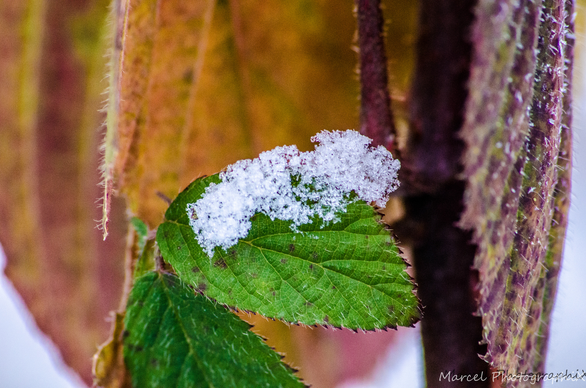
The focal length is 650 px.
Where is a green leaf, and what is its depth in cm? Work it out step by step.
Position in the image: (299, 267)
Edge pixels: (156, 239), (413, 288)
Size in pixels = sqrt((413 - 156)^2 + (288 - 239)^2) = 262 px
Actual size: about 3.0 cm
Distance from the camera = focal length * actual size / size in pixels = 650 * 3.0 / 262 = 7.4 cm
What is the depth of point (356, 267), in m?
0.074
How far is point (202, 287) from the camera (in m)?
0.076
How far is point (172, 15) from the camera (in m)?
0.100
